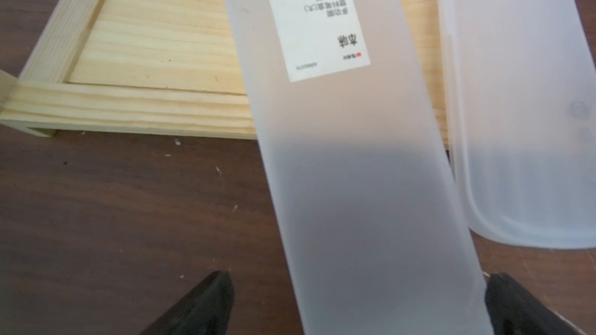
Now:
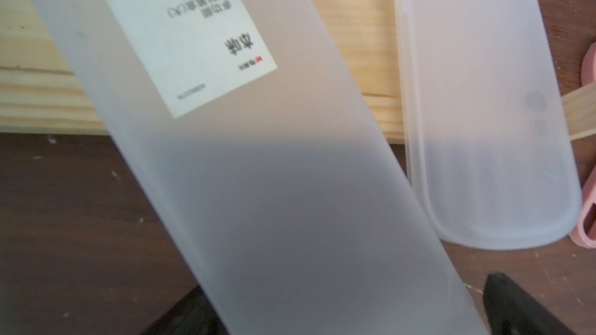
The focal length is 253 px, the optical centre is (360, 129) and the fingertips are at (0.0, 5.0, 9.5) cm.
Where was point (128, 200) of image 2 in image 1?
[227, 190]
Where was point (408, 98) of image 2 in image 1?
[453, 107]
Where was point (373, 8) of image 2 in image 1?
[423, 33]
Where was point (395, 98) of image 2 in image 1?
[440, 108]
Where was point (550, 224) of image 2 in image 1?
out of view
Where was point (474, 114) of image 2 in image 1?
[516, 122]
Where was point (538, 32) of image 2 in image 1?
[581, 48]
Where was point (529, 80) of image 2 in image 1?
[573, 91]
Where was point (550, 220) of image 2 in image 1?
out of view
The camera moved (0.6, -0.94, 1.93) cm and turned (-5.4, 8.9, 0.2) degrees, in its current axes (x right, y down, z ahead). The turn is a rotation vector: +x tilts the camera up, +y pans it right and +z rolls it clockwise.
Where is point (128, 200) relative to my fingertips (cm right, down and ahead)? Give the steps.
Match in image 1: (227, 190)
Lens distortion: small
With the camera's turn undone = (227, 190) rotated by (5.4, -8.9, -0.2) degrees = (175, 171)
Parallax in x = 175 - 128 = 47 px
Pixels from centre = 175 - 360 = -185 px
Depth = (focal length × move right - pixels from centre × move ahead) / parallax = (253 × 0.6 - (-185) × 1.93) / 47 = (151.8 - (-357.05)) / 47 = 508.85 / 47 = 10.8 cm
Right of the camera ≈ -9.9 cm
Down from the camera ≈ 2.8 cm
From the fingertips = (right, down, depth) - fingertips = (-9.9, 2.8, 10.8) - (0.0, 5.0, 9.5) = (-9.9, -2.2, 1.3) cm
Between the fingers? no
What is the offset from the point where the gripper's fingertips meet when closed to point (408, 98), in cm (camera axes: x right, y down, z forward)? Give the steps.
Match in image 1: (453, 107)
Lens distortion: small
With the camera's turn undone = (453, 107) rotated by (5.4, -8.9, -0.2) degrees = (411, 84)
Parallax in y = 84 - 98 = -14 px
Pixels from centre = 84 - 129 = -45 px
Depth = (focal length × move down - pixels from centre × move ahead) / parallax = (253 × (-0.94) - (-45) × 1.93) / (-14) = (-237.82 - (-86.85)) / (-14) = -150.97 / (-14) = 10.8 cm
Right of the camera = (x - centre x) × depth / focal length = (408 - 360) × 10.8 / 253 = 2.0 cm
Down from the camera = (y - centre y) × depth / focal length = (98 - 129) × 10.8 / 253 = -1.3 cm
From the fingertips = (right, down, depth) - fingertips = (2.0, -1.3, 10.8) - (0.0, 5.0, 9.5) = (2.0, -6.3, 1.3) cm
Between the fingers? no
